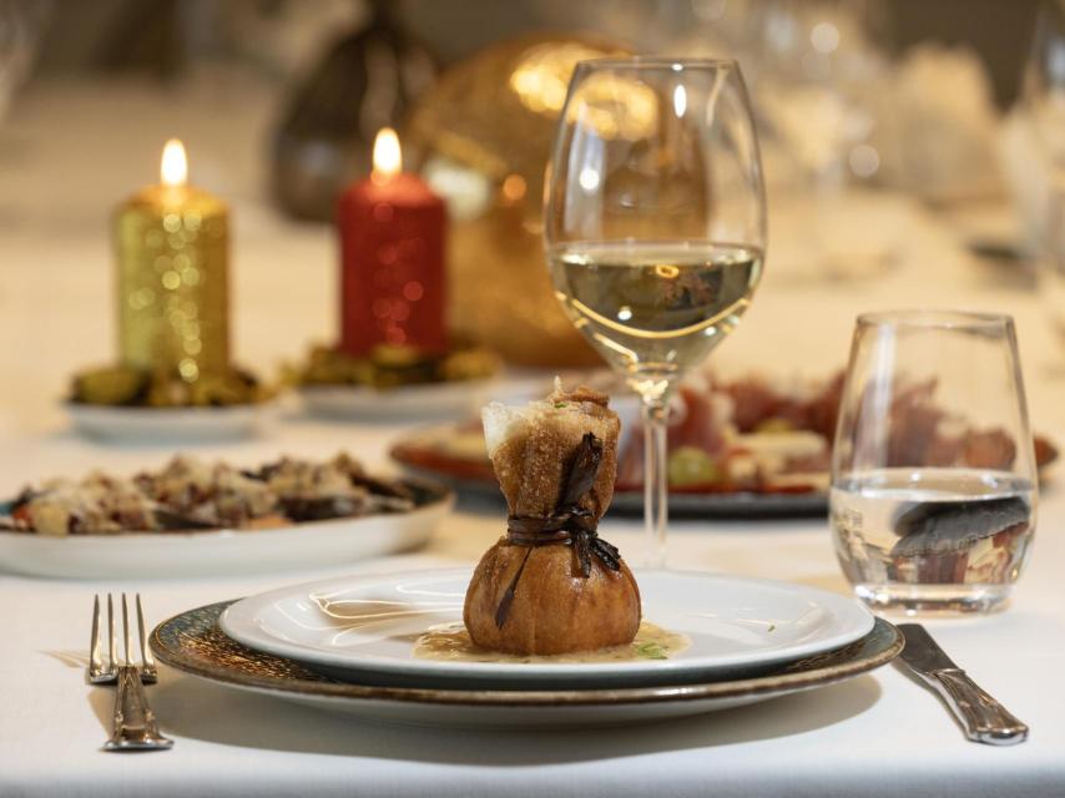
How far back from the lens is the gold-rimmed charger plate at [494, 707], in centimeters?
97 centimeters

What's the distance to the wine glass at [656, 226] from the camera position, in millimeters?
1216 millimeters

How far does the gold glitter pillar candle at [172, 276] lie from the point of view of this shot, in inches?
69 inches

